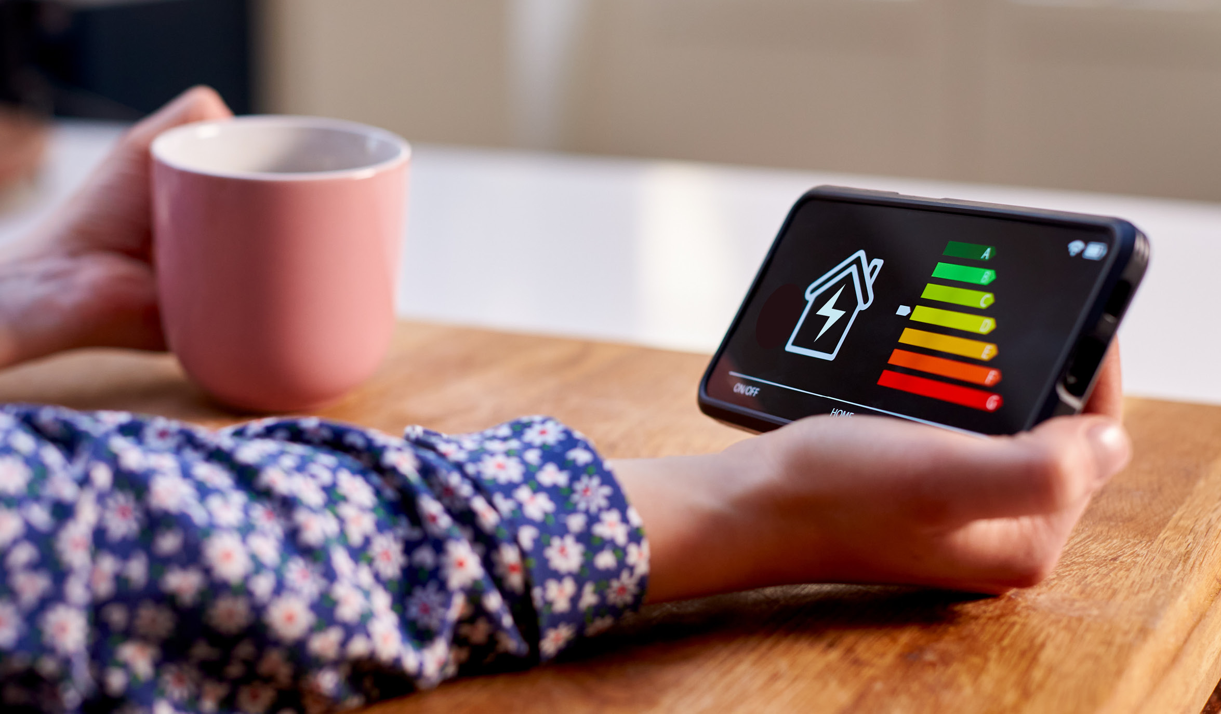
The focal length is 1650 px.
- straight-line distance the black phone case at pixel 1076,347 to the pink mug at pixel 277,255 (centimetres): 29
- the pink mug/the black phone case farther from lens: pink mug
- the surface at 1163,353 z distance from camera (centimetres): 81
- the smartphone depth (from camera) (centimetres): 53
